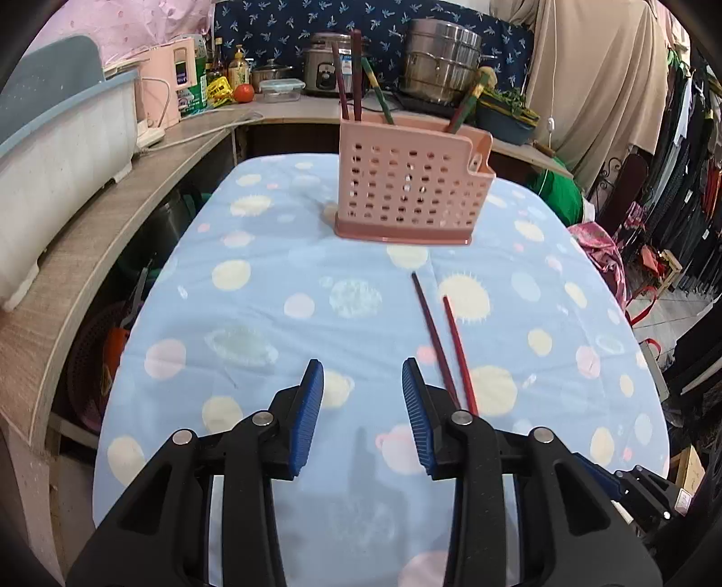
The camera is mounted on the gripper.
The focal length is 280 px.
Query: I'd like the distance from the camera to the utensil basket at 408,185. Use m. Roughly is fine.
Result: Estimated at 0.28 meters.
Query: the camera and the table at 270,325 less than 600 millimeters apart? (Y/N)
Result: Y
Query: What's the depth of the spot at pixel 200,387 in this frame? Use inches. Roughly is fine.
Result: 8 inches.
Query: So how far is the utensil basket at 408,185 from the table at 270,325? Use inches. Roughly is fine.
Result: approx 8 inches
